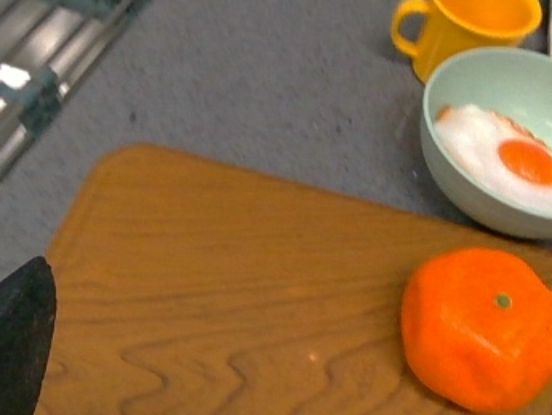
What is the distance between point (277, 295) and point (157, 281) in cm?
6.3

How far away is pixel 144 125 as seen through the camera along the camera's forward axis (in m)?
0.413

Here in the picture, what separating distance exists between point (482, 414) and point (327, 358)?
7.6 cm

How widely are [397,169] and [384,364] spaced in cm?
13.9

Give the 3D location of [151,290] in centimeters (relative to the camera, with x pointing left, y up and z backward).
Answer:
(6.4, -4.2, -33.1)

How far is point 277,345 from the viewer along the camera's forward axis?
0.324 meters

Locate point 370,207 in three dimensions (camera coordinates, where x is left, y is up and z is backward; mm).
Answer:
(-56, 0, -381)

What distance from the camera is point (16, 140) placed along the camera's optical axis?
0.459 meters

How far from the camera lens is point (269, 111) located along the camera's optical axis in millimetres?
434

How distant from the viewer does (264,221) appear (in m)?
0.366

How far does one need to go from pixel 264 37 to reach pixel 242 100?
0.239 feet

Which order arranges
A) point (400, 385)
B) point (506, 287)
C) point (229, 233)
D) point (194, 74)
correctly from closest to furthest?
point (506, 287) → point (400, 385) → point (229, 233) → point (194, 74)

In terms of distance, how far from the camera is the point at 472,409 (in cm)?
30.1

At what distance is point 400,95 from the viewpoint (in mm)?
460

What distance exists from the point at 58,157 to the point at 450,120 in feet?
0.816

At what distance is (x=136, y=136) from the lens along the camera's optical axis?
40.6 centimetres

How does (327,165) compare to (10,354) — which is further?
(327,165)

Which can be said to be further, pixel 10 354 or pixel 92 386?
pixel 92 386

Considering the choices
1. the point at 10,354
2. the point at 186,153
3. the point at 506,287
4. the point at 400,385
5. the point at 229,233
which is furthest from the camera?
the point at 186,153

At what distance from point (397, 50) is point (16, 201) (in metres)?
0.298

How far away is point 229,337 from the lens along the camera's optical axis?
1.058ft

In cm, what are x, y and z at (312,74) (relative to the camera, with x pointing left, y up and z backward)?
(-2.7, 9.7, -46.3)

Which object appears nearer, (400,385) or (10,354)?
(10,354)
